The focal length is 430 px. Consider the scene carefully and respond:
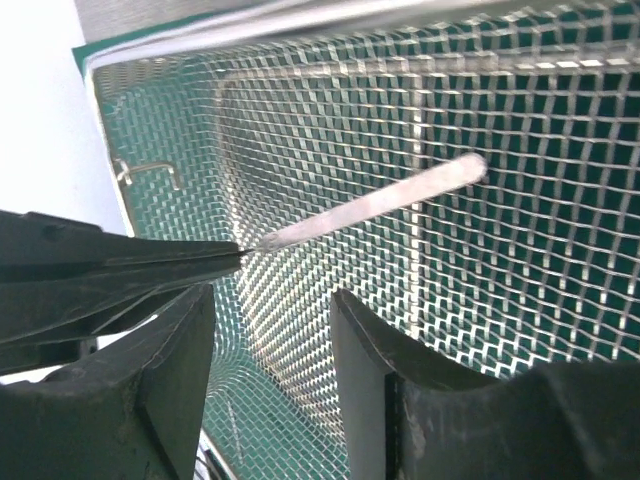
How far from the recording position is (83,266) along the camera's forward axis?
167 mm

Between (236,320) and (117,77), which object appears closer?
(117,77)

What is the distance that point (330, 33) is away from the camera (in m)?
0.162

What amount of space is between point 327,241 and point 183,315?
11.3 cm

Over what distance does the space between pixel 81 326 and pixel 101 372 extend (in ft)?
0.450

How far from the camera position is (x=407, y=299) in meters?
0.178

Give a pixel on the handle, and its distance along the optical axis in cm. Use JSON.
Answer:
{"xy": [380, 201], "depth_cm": 16.8}

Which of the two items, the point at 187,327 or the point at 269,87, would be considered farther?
the point at 269,87

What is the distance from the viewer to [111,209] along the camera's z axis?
0.651 meters

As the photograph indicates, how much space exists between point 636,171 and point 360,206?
91 mm

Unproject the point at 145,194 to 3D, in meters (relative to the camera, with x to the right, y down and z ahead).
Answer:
(-0.112, -0.029, 0.267)

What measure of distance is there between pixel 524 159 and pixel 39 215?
0.175 metres

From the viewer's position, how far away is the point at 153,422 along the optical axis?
0.071 meters

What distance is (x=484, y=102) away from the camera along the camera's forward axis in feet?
0.413

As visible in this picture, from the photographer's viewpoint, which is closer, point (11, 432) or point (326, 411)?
point (11, 432)

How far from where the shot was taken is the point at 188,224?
0.959ft

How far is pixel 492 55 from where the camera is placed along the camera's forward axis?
0.120 meters

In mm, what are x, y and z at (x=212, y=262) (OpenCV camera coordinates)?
(-50, 10, 196)
